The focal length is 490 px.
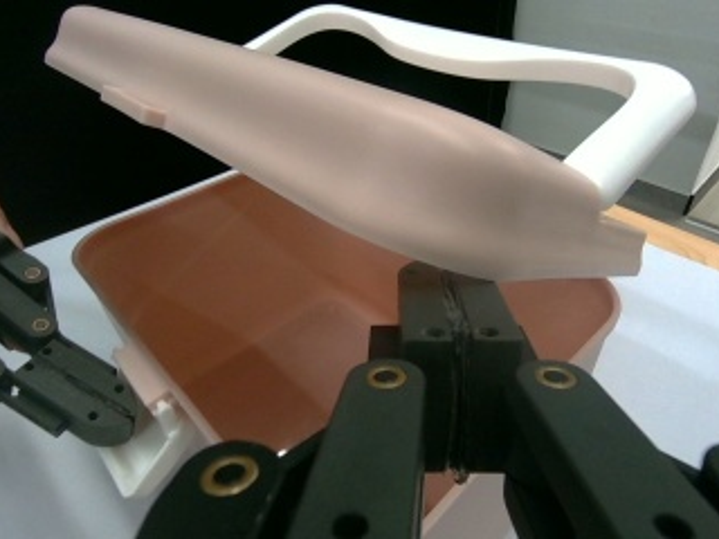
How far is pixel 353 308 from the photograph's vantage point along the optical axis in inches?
14.75

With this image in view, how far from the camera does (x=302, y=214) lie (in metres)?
0.338

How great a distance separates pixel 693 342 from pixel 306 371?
273mm

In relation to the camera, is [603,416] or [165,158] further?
[165,158]

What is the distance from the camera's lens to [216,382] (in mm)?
332

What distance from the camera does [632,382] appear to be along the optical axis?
0.305 meters

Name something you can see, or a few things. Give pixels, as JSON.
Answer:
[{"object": "pink lid", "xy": [353, 158]}]

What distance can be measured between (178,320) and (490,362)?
26.8 centimetres

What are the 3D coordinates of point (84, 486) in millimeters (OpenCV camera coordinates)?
(-153, 121, 284)

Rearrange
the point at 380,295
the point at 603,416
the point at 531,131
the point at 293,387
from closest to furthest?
1. the point at 603,416
2. the point at 293,387
3. the point at 380,295
4. the point at 531,131

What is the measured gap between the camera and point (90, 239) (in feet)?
0.819

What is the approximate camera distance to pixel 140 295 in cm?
28.2

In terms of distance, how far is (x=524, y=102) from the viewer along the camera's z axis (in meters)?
1.827

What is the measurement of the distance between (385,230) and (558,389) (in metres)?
0.040

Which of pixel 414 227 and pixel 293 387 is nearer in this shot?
pixel 414 227

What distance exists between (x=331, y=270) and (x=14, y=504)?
227mm

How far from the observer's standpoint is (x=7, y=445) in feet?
1.015

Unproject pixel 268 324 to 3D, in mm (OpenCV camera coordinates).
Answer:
(-65, 40, 362)
